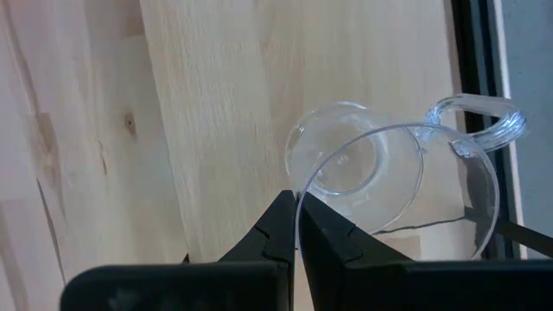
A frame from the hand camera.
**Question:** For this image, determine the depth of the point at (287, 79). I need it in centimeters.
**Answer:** 18.4 cm.

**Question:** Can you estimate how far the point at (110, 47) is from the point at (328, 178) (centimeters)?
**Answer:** Best guess: 19.5 cm.

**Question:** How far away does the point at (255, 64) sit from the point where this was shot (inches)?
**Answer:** The point at (255, 64) sits about 7.1 in away.

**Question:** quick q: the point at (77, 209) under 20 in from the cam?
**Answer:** yes

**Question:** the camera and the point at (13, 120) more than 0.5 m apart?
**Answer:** no

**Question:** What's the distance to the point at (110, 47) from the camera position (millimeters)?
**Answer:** The point at (110, 47) sits about 220 mm away.

